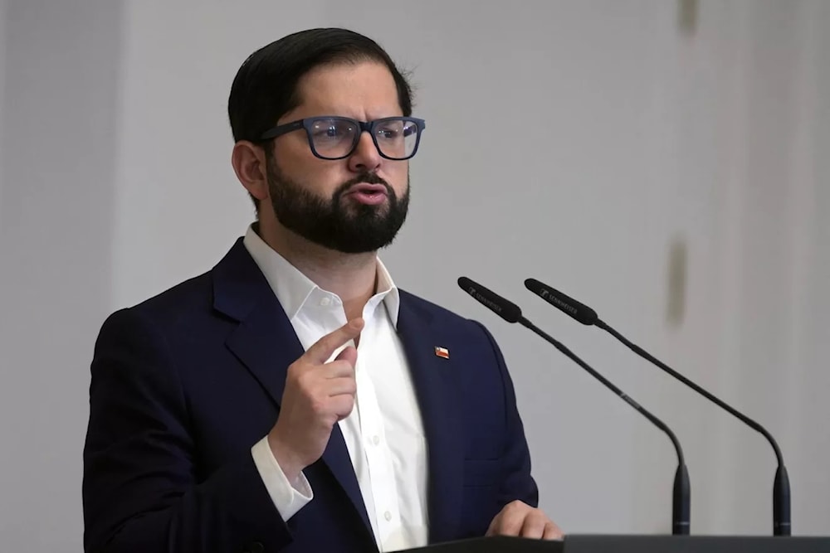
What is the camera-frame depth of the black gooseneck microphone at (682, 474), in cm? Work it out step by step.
Opposite edges: (464, 276), (688, 535)
True span parallel to the image plane ≈ 34.2 cm
Span in the image = √((688 − 464)² + (535 − 276)²) = 342 px
Focal length ≈ 5130 px
Distance from the camera = focal length × true span / span in the image = 5130 × 34.2 / 342 = 513.0 cm
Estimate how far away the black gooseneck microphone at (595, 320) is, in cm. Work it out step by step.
Opposite edges: (532, 278), (789, 534)
True span parallel to the image plane ≈ 36.4 cm
Span in the image = √((789 − 532)² + (534 − 278)²) = 363 px
Distance from the camera = focal length × true span / span in the image = 5130 × 36.4 / 363 = 514.4 cm
